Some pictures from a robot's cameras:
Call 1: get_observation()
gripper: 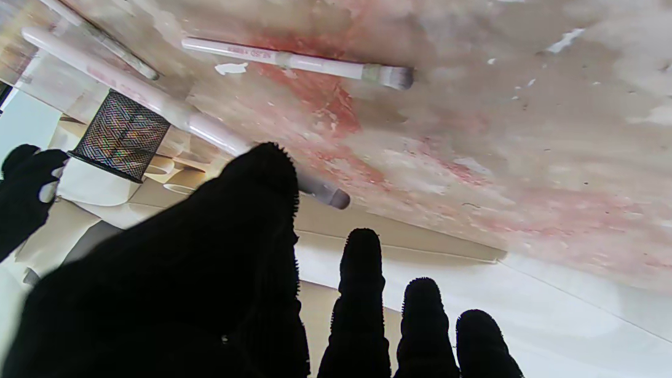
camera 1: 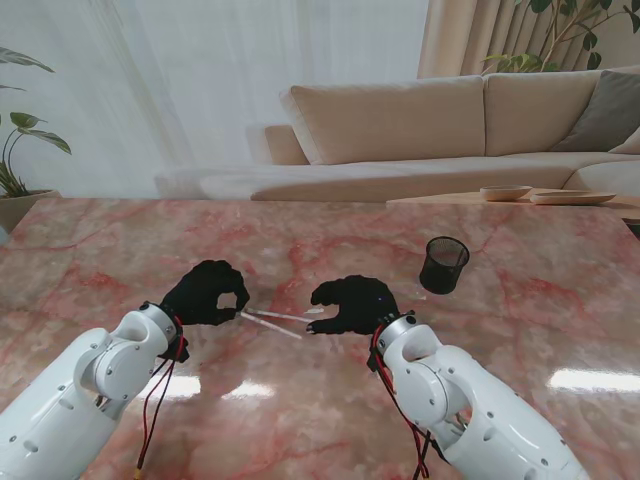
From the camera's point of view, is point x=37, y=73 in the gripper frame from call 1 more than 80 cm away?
no
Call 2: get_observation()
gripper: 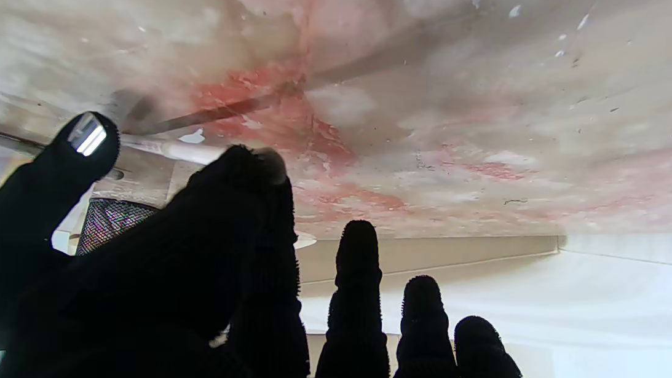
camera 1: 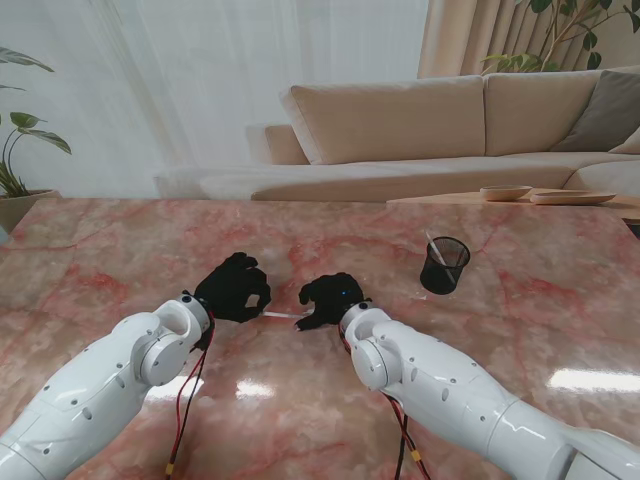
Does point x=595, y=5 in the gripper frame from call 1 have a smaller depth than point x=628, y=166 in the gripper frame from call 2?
yes
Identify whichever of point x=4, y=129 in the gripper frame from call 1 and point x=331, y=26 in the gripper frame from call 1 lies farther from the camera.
point x=4, y=129 in the gripper frame from call 1
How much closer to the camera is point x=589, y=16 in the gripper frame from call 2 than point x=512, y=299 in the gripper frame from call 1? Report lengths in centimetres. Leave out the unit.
34.1
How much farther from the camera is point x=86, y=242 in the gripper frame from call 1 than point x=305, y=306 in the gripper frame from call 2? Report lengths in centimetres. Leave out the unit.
23.1
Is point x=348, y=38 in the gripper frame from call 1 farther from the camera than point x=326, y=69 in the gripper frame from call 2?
yes
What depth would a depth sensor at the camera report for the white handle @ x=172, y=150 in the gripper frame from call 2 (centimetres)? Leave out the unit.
23.7
